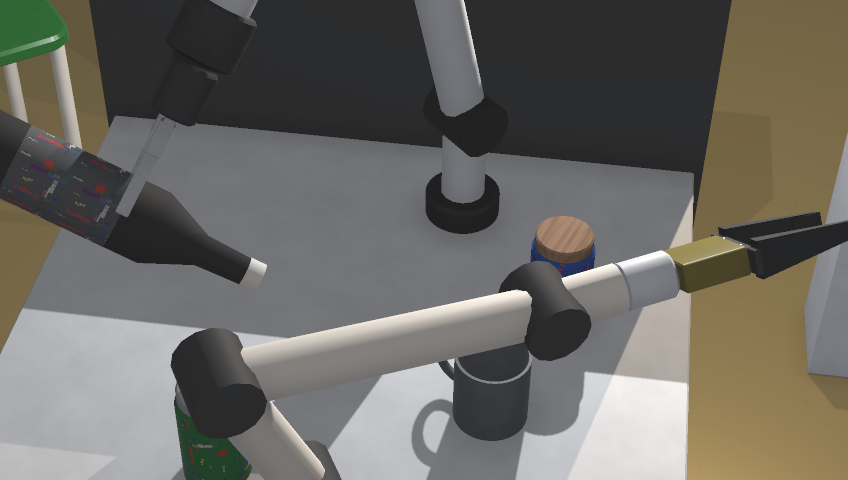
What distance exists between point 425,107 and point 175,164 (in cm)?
34.6

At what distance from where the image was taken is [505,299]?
1301mm

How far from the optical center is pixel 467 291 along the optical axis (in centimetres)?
173.0

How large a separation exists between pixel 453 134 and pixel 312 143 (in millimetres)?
276

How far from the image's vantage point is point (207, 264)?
1.508 m

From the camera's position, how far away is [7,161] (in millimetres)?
1437

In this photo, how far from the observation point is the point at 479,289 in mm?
1733

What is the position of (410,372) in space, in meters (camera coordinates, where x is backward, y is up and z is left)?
(-1.637, -0.140, 0.014)

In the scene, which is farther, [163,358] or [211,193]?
[211,193]

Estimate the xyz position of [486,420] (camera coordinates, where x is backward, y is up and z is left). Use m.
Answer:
(-1.548, -0.180, -0.062)

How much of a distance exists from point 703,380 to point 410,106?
1116 millimetres

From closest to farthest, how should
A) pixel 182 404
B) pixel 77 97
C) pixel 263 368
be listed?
pixel 263 368
pixel 182 404
pixel 77 97

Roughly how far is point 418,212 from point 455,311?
559 mm

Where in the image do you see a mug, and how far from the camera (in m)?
(490,400), 1.527 m

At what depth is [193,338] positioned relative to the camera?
3.959ft

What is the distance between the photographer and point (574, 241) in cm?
162.1

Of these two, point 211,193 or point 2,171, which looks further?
point 211,193

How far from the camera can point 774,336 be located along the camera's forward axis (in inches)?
112.92
